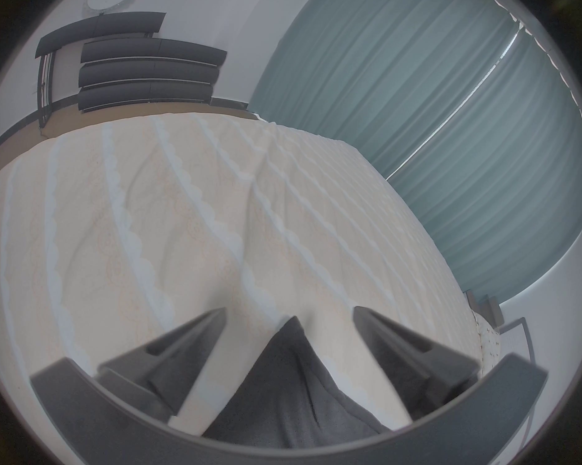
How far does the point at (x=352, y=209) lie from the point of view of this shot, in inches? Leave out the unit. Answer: 12.8
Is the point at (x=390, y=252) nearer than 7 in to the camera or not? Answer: No
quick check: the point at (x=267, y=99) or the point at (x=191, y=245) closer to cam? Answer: point at (x=191, y=245)
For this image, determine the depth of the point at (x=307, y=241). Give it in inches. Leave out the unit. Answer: 7.8
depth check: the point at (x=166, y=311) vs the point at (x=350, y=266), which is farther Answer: point at (x=350, y=266)
